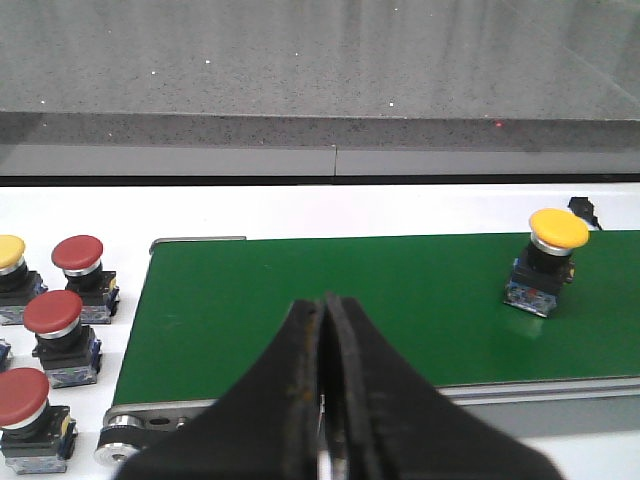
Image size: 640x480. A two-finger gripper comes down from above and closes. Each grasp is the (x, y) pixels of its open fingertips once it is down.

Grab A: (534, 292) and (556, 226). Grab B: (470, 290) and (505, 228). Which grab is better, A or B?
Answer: A

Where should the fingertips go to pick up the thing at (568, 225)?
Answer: [[504, 240], [589, 273]]

